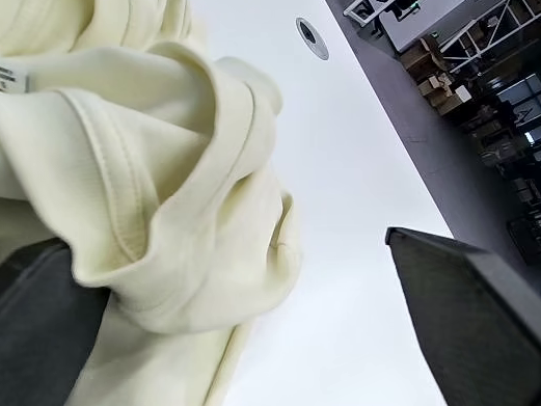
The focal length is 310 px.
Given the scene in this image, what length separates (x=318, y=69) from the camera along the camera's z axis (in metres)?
0.374

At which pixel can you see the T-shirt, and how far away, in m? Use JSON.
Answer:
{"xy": [179, 155], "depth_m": 0.086}

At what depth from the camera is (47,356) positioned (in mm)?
65

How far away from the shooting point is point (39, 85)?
0.090 m

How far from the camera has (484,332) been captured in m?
0.060

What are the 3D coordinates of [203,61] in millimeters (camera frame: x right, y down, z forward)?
(-19, -39, 89)

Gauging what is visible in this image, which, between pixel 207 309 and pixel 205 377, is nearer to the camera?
pixel 207 309

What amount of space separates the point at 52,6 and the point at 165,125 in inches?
2.84

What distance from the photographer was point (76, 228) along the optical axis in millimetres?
71

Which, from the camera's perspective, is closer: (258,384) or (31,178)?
(31,178)

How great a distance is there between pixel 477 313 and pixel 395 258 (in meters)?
0.035

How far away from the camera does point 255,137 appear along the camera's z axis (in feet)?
0.324

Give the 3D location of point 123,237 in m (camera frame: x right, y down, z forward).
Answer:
(-0.036, 0.008, 0.075)

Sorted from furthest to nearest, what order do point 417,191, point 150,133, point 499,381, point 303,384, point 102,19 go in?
point 417,191 → point 303,384 → point 102,19 → point 150,133 → point 499,381

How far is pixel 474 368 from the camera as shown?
0.203 feet

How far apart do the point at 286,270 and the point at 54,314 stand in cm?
9.4

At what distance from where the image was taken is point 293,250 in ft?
0.504

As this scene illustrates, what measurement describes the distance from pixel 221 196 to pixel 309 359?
12.8cm
